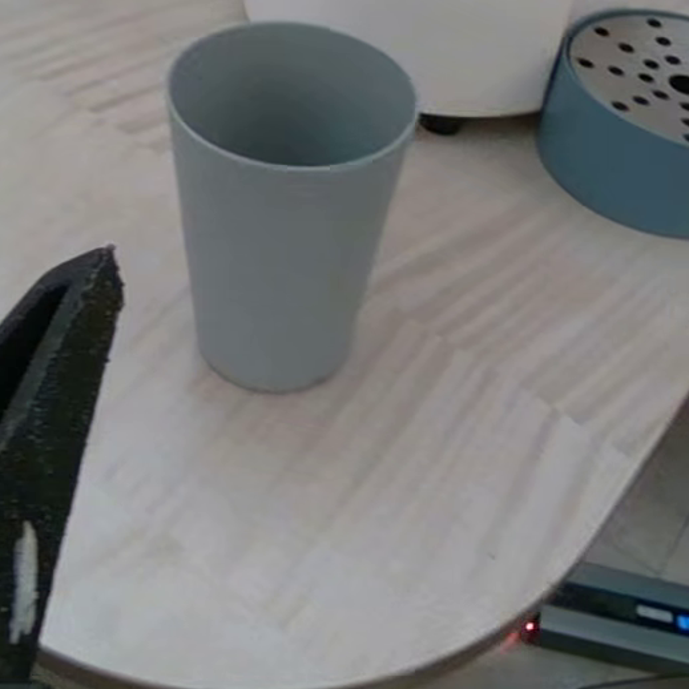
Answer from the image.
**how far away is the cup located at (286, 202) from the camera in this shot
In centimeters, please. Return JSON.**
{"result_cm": 25.7}

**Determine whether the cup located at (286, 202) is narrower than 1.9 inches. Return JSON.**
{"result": false}

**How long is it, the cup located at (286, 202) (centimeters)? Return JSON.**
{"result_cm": 13.2}

